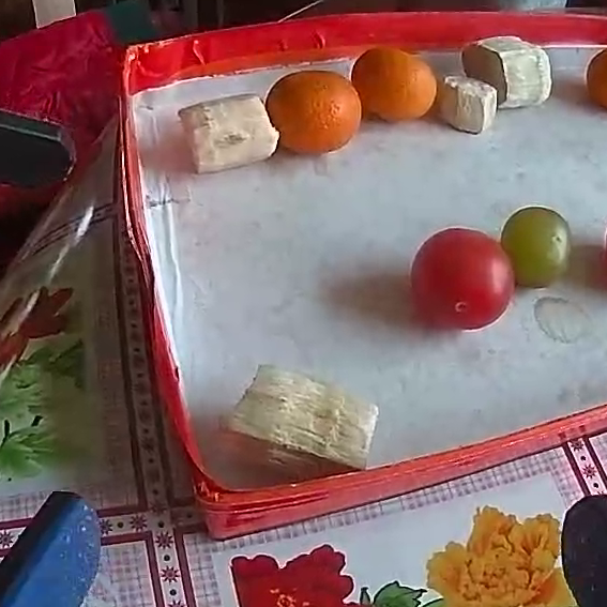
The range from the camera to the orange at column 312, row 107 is 0.235 m.
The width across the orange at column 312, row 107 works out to 0.035 m.
